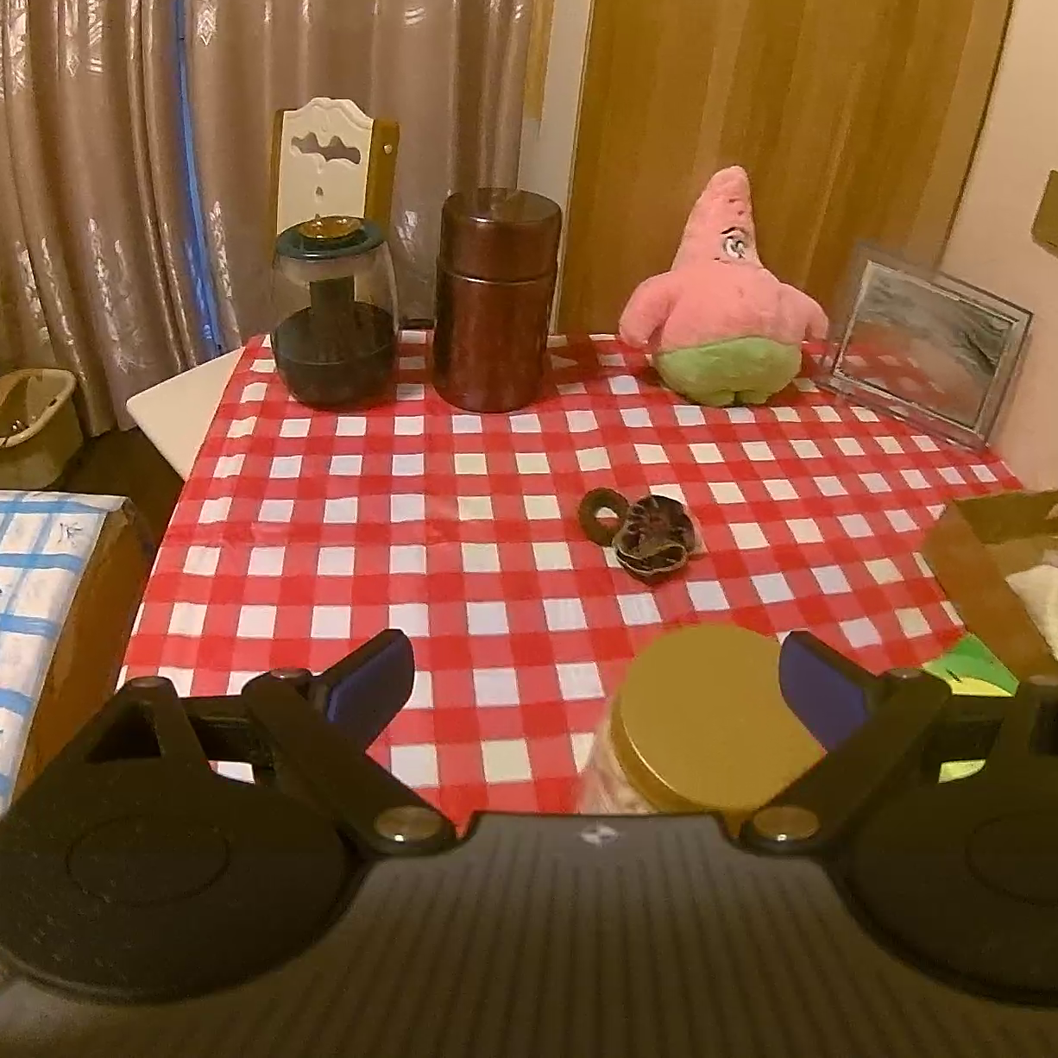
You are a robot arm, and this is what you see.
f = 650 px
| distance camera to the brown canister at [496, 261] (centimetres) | 51.5 |
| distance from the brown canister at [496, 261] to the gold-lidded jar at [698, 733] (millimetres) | 415 |
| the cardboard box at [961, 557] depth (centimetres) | 46.3 |
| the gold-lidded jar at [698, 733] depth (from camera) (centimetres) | 24.0 |
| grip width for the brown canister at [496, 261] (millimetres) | 103 |
